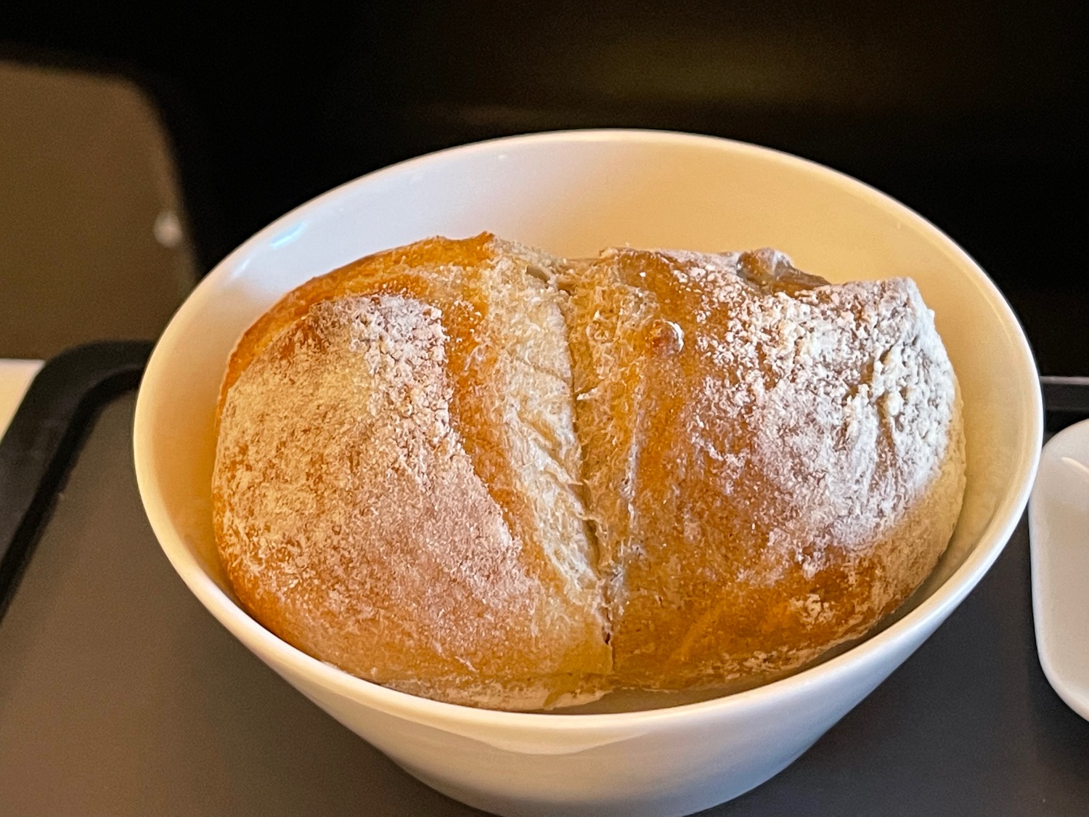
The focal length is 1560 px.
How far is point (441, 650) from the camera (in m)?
0.220
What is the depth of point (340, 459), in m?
0.228
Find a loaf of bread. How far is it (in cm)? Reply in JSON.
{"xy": [584, 468], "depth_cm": 23.4}
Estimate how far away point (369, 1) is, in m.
0.307
